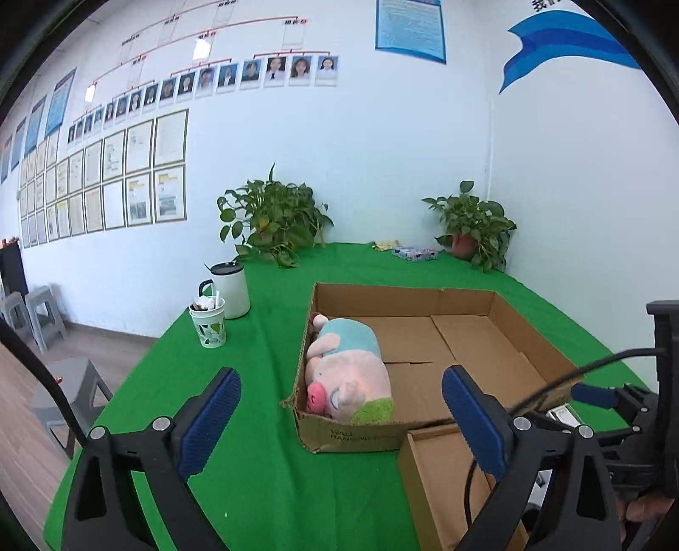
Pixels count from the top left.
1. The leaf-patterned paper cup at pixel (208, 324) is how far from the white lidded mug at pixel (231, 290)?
It's about 12.3 cm.
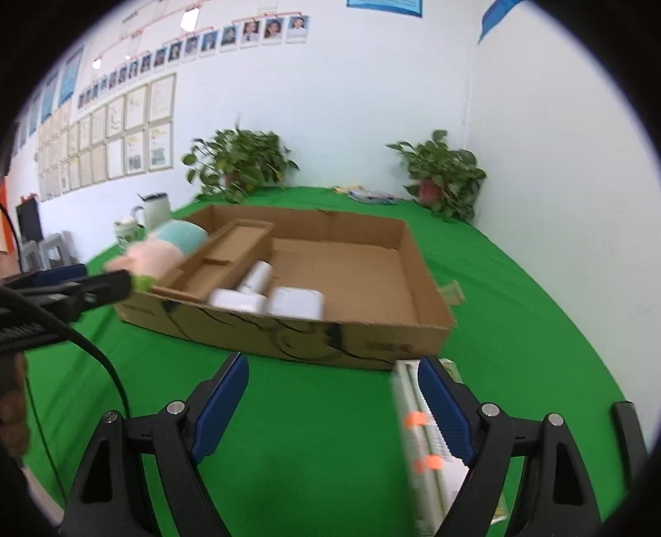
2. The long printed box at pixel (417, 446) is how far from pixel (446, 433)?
It's about 10.6 cm.
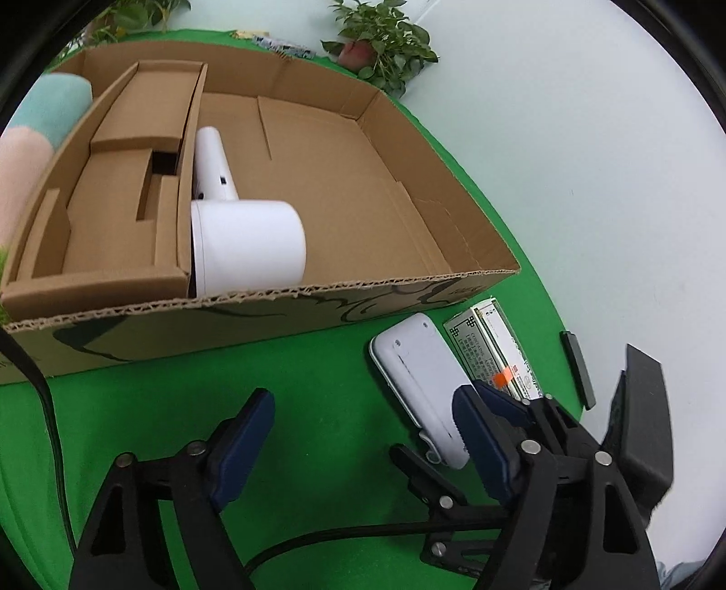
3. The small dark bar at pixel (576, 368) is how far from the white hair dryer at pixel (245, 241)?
It's about 56.7 cm.
